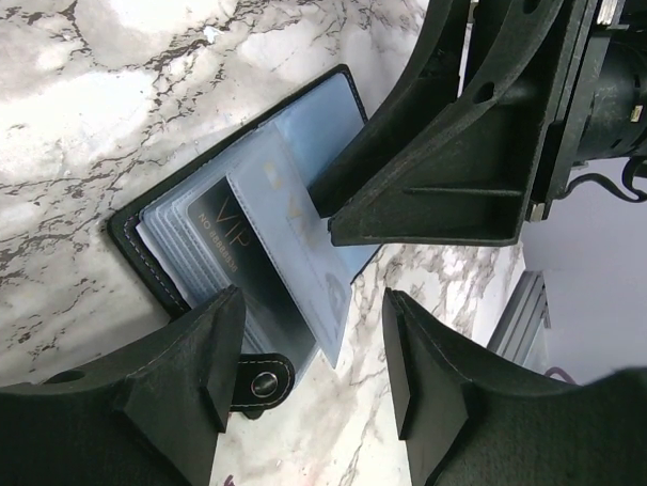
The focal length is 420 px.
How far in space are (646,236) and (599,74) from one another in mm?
394

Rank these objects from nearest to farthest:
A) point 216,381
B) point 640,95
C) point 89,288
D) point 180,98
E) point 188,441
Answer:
point 188,441, point 216,381, point 89,288, point 180,98, point 640,95

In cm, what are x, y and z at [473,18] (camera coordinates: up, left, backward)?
(10.5, -7.0, -19.3)

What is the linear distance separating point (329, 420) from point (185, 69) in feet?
0.601

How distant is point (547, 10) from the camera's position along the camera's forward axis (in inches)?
5.47

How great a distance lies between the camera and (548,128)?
17.0 cm

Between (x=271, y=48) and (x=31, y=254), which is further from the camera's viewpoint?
(x=271, y=48)

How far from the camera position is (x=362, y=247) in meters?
0.240

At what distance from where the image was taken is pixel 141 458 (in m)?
0.070

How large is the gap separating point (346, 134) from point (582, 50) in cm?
11.3

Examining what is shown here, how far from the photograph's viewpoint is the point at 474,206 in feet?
0.603

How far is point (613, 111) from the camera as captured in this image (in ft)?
0.585

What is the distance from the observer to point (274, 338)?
0.558 ft

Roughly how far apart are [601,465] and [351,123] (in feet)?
0.693

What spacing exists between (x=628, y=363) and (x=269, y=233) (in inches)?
23.61

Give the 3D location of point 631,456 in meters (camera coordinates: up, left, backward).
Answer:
(-0.017, -0.024, -0.032)

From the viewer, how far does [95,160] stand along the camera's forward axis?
0.136 metres

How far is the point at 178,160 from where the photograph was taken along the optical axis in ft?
0.523

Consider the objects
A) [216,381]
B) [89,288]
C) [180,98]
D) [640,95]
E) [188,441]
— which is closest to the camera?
[188,441]

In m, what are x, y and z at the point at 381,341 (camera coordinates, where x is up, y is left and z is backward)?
(-0.063, -0.037, -0.267)

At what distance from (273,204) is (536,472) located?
0.432 feet

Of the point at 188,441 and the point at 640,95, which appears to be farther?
the point at 640,95

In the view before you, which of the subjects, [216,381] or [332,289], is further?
[332,289]
